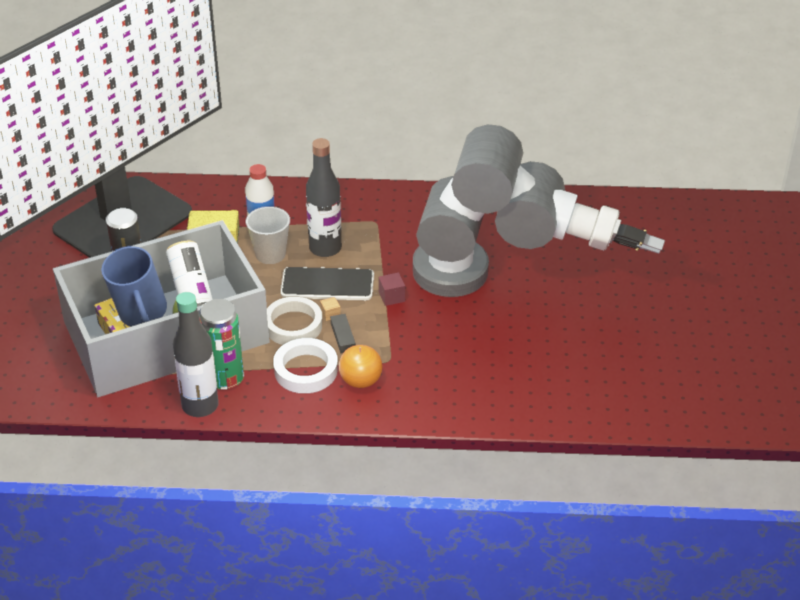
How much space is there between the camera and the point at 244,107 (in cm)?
443.5

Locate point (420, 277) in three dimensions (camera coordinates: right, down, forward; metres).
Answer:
(0.036, -0.039, 2.550)

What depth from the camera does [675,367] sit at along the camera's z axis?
2.421m

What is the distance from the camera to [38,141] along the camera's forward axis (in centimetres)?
243.8

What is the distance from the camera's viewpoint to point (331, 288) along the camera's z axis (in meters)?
2.552

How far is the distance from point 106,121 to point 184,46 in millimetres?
202

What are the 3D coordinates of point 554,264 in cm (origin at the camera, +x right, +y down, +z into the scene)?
(27.8, -6.4, 261.5)

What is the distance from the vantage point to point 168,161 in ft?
13.885

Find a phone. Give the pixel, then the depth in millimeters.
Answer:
(327, 283), 2561 millimeters

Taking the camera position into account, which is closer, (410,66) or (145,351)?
(145,351)

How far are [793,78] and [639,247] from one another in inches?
91.66

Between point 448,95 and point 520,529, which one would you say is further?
point 448,95

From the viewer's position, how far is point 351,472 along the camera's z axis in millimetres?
3351

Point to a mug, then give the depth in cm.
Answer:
[134,286], 232.9 cm

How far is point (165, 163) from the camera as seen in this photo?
4.225 meters

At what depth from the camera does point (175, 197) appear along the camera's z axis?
2.739 metres

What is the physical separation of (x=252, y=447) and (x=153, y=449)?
0.231 meters

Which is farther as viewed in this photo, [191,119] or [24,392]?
[191,119]

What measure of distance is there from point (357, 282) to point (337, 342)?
0.505ft
